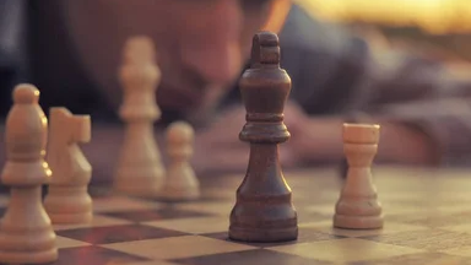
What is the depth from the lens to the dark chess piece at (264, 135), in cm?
72.5
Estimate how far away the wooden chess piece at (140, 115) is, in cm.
89.2
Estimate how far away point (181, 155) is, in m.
0.87
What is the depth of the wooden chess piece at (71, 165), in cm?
76.7
